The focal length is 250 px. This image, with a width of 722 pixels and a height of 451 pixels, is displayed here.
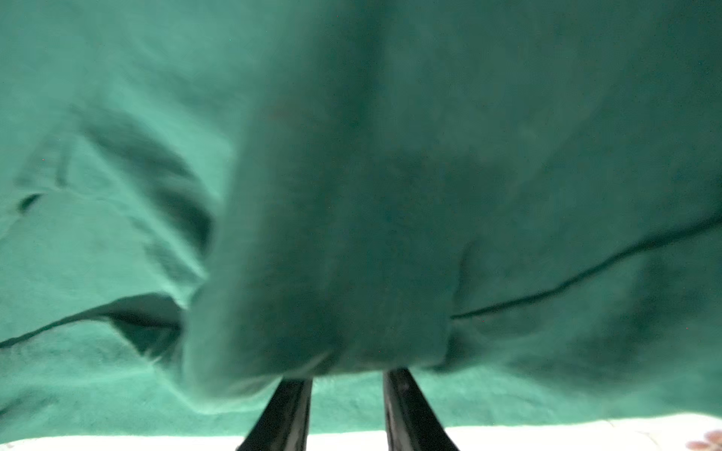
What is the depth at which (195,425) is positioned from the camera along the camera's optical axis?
0.172m

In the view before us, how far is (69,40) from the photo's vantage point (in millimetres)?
89

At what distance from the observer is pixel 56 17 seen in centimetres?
8.8

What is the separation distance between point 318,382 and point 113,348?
12.7cm

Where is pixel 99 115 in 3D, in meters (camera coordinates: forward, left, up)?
(0.097, 0.095, 0.038)

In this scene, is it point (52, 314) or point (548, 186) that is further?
point (52, 314)

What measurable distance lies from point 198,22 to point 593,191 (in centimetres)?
12.8

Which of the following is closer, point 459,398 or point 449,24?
point 449,24

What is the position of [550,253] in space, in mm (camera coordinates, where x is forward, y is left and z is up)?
(82, -66, -10)

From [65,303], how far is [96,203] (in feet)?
0.280

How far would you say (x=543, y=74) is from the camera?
2.66 inches

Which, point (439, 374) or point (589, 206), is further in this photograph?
point (439, 374)

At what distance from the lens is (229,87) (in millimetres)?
84

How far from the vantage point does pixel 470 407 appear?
113mm

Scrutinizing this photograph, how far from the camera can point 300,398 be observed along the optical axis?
7.0 cm

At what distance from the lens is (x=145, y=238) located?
0.383ft

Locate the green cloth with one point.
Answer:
(352, 156)

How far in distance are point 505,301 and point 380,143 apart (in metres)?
0.069
